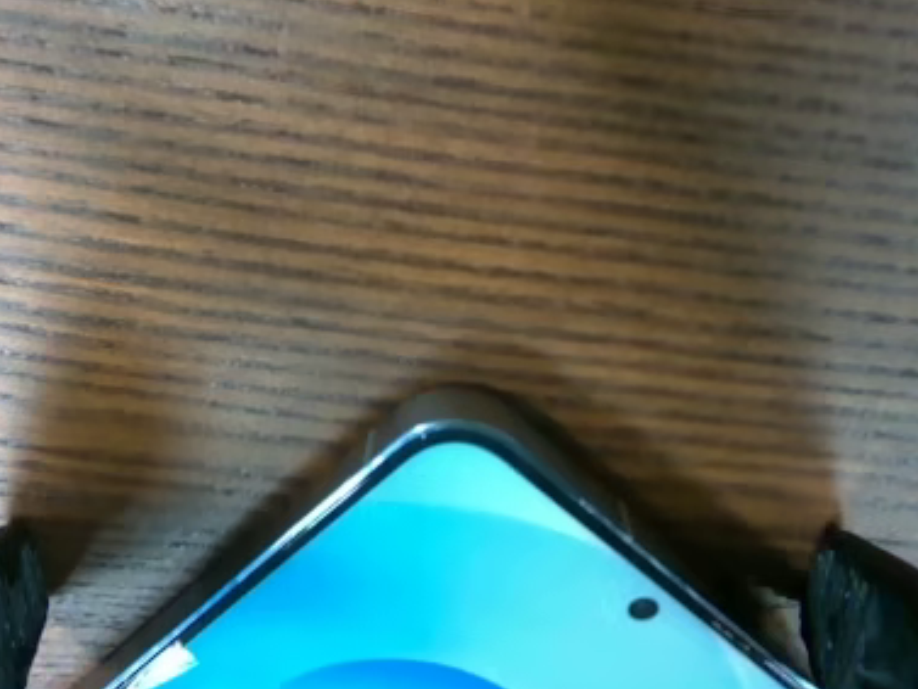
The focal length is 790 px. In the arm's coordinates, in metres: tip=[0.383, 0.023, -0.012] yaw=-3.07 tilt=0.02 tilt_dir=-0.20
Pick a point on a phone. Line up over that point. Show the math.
Phone: pixel (466, 600)
Going straight down, the gripper lands at: (429, 568)
Gap right in the image: about 0.005 m
Gap up in the image: about 0.001 m
Image right, in the arm's axes = (cos(yaw), sin(yaw)) = (cos(-3.07), sin(-3.07)) = (-0.997, -0.072)
Image up, in the arm's axes = (-sin(yaw), cos(yaw)) = (0.072, -0.997)
Move = gap right * image right + gap up * image up = 0.005 * (-0.997, -0.072) + 0.001 * (0.072, -0.997) = (-0.005, -0.001) m
New position = tip + move = (0.383, 0.023) + (-0.005, -0.001) = (0.378, 0.022) m
Length of the move = sqrt((-0.005)^2 + (-0.001)^2) = 0.005 m
Lined up before moving (within 0.02 m)? 0.005 < 0.02, so yes
